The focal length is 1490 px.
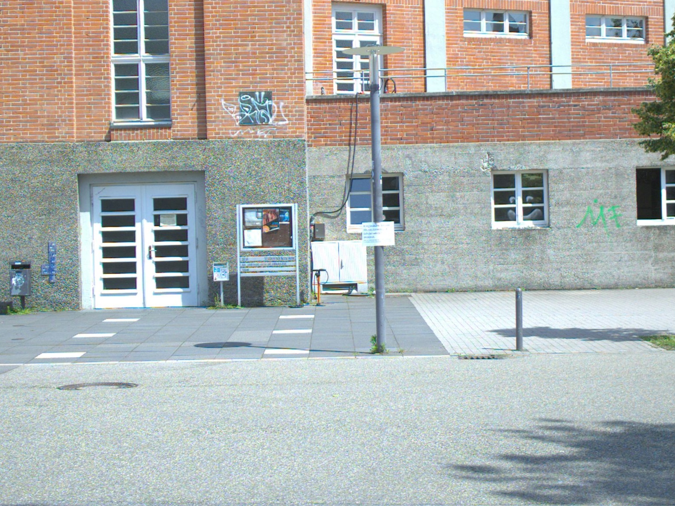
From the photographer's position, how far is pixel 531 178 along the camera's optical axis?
100ft

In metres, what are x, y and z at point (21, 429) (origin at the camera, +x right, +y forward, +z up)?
(-2.37, 11.14, -1.31)

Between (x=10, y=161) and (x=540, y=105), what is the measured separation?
34.9 feet

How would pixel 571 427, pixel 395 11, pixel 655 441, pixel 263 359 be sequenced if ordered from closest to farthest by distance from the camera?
pixel 655 441
pixel 571 427
pixel 263 359
pixel 395 11

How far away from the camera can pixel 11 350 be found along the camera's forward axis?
2002 centimetres

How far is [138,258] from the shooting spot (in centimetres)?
2780

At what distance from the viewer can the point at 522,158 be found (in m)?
30.3

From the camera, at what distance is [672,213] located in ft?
123

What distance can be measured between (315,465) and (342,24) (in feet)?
75.9

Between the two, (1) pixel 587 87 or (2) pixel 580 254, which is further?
(1) pixel 587 87

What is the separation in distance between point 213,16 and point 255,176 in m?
3.06

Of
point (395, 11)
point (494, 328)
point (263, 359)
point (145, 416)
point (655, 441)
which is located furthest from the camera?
point (395, 11)

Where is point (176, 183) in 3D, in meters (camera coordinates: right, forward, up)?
(-3.02, 27.82, 1.29)

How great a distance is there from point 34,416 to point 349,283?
722 inches

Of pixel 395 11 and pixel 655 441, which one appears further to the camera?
pixel 395 11

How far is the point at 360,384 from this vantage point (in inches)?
585

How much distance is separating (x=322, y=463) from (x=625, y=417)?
3.02 m

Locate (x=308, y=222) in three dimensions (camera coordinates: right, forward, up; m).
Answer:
(-0.52, 26.90, 0.55)

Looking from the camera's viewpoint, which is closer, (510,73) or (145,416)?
(145,416)

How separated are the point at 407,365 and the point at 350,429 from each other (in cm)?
648

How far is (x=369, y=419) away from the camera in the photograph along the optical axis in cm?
1151

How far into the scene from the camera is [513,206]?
1204 inches

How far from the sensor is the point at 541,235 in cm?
3035
